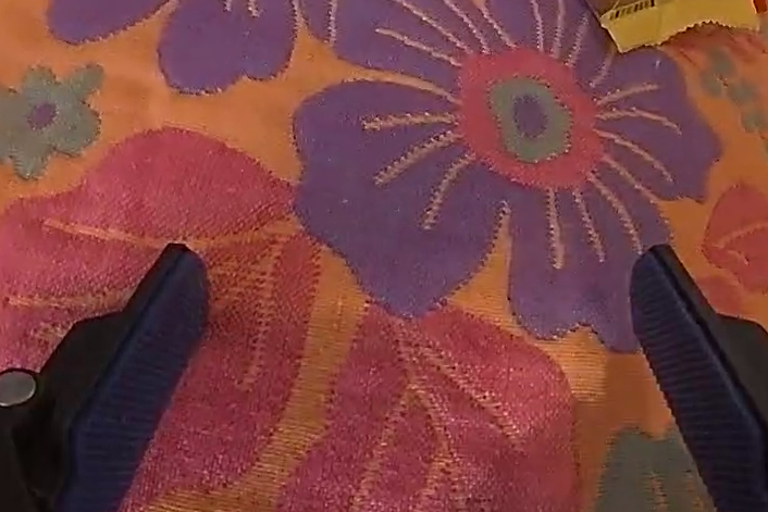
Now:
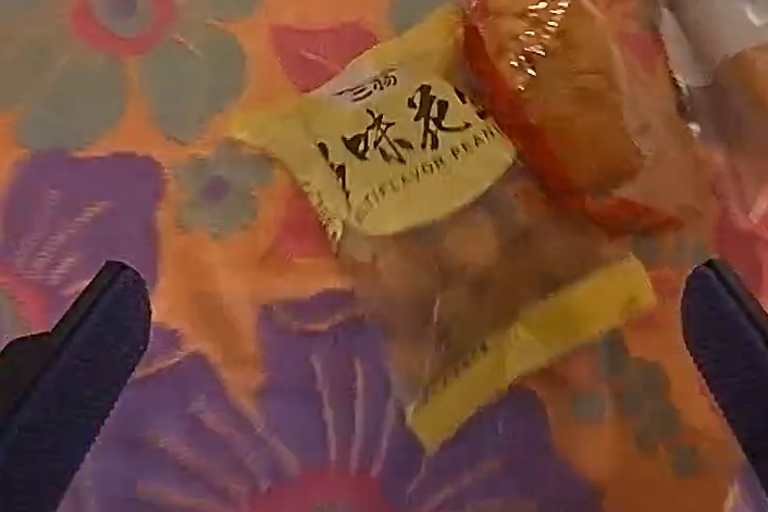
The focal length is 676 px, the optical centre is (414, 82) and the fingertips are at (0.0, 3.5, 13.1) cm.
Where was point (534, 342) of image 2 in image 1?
[684, 13]
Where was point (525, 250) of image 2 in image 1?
out of view
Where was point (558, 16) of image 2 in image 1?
out of view
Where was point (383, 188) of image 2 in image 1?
out of view
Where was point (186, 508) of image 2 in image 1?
[420, 50]
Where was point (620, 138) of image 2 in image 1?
out of view
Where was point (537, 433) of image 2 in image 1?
[678, 85]
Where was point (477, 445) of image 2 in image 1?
[640, 72]
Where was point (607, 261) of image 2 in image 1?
out of view
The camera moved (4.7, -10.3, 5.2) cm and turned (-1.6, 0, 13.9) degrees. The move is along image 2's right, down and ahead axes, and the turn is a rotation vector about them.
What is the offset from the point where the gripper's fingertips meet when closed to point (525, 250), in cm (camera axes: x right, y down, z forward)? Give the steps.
Match in image 1: out of view, so can't triangulate
Estimated depth ≈ 14.1 cm
Right of the camera = (x - centre x) · depth / focal length = (525 - 414) · 14.1 / 676 = 2.3 cm
Down from the camera = (y - centre y) · depth / focal length = (250 - 82) · 14.1 / 676 = 3.5 cm
Offset = (right, down, depth) - fingertips = (2.3, 3.5, 14.1) - (0.0, 3.5, 13.1) = (2.3, 0.0, 1.0) cm
Between the fingers? maybe
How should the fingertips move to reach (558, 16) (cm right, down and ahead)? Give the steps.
Match in image 1: out of view, so can't triangulate
Estimated depth ≈ 15.2 cm
Right of the camera = (x - centre x) · depth / focal length = (558 - 414) · 15.2 / 676 = 3.2 cm
Down from the camera = (y - centre y) · depth / focal length = (16 - 82) · 15.2 / 676 = -1.5 cm
Offset = (right, down, depth) - fingertips = (3.2, -1.5, 15.2) - (0.0, 3.5, 13.1) = (3.2, -5.0, 2.1) cm
Between the fingers? no
